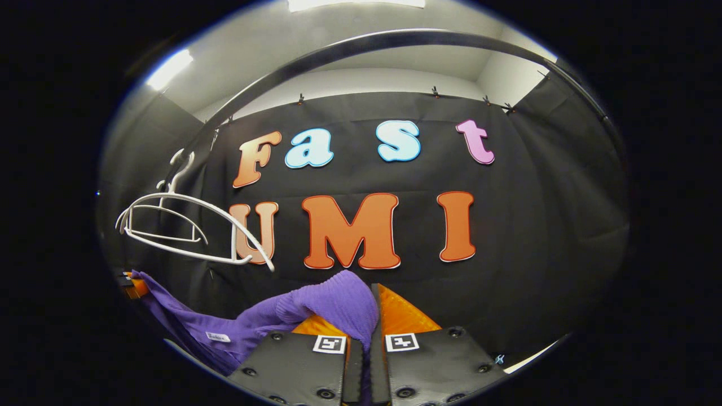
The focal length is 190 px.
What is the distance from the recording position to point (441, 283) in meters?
0.586

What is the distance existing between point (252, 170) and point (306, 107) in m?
0.494

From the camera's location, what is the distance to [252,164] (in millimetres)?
782

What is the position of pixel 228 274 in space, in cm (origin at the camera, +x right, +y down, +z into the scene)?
(-76.6, 43.4, 75.1)

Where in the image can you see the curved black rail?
(361, 45)

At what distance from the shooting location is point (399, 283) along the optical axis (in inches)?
23.85

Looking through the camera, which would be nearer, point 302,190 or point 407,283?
point 407,283

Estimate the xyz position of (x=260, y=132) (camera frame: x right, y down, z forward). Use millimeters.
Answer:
(-587, -483, 834)

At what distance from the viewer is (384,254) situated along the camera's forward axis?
632mm

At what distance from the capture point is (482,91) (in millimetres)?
842

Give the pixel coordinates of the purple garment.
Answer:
(316,307)

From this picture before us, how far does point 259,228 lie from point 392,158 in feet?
2.230

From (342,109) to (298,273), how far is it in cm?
91.5

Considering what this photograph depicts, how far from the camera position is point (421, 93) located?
79.8 centimetres

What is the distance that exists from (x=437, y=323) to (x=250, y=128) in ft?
4.957

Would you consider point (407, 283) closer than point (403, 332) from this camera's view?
No

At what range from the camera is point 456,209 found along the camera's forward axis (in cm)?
63.4

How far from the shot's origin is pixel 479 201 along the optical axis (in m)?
0.631

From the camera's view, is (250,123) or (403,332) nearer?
(403,332)
